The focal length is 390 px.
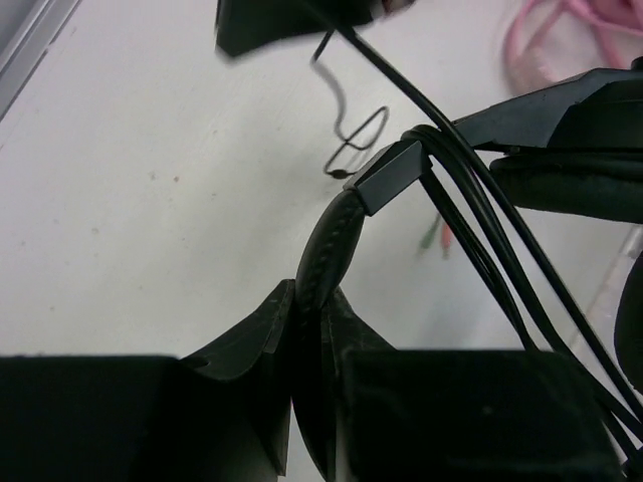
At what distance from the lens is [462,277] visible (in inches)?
17.53

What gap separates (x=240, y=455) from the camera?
6.5cm

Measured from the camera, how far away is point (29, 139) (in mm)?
443

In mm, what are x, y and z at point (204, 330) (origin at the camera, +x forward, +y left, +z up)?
(435, 129, -100)

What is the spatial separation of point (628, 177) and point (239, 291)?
1.237 feet

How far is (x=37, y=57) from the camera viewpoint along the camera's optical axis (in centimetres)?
45.8

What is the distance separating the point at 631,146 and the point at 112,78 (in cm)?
49.8

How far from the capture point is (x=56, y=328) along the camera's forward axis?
429 millimetres

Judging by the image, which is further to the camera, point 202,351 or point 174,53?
point 174,53

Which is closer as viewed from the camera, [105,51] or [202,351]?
[202,351]

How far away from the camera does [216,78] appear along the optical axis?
0.453 meters

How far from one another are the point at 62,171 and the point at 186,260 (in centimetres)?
17.3

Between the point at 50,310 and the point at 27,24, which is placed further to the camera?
the point at 27,24

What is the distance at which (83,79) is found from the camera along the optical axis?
44.9 cm

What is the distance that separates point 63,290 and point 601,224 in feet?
2.037

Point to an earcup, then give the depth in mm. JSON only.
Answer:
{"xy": [578, 186], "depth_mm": 128}

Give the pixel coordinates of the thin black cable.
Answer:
(482, 251)

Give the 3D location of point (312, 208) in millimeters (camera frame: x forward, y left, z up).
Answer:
(447, 9, 37)

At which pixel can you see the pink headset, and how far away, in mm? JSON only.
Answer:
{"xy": [548, 45], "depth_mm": 460}

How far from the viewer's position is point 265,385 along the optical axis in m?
0.079
